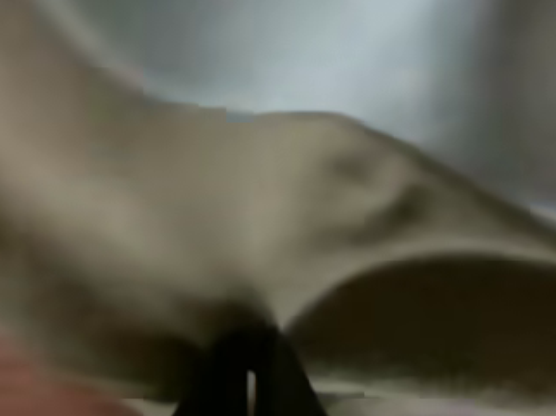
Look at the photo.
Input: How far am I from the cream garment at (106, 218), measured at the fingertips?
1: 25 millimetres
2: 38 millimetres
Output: 2
